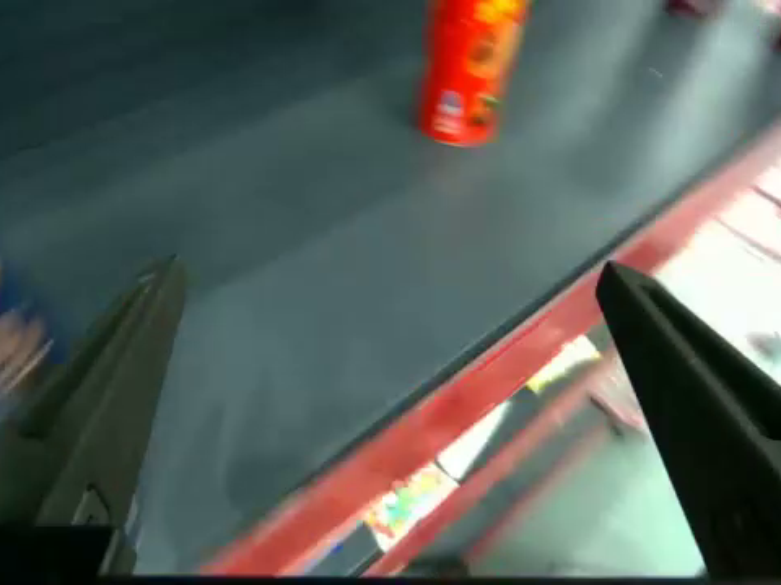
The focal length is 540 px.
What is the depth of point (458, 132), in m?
0.44
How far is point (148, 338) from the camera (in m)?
0.10
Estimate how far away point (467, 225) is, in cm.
38.9
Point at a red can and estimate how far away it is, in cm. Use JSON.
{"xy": [474, 25], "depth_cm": 37.1}
